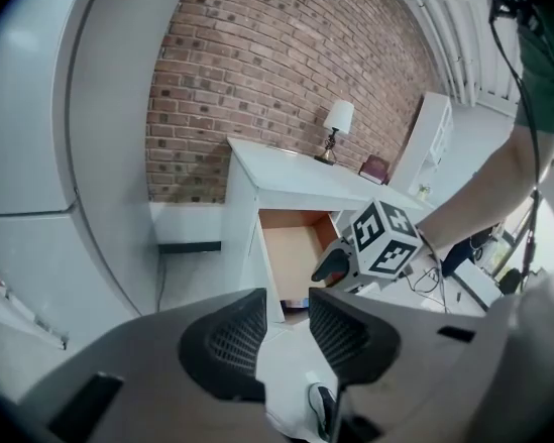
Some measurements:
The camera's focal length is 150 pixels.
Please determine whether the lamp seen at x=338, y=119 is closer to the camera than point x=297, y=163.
No

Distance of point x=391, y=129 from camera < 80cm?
No

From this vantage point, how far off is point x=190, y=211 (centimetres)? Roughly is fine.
81cm

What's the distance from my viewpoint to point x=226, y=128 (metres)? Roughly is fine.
0.66m

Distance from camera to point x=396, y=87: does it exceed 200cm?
No

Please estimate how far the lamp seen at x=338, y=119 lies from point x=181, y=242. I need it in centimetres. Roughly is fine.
119cm

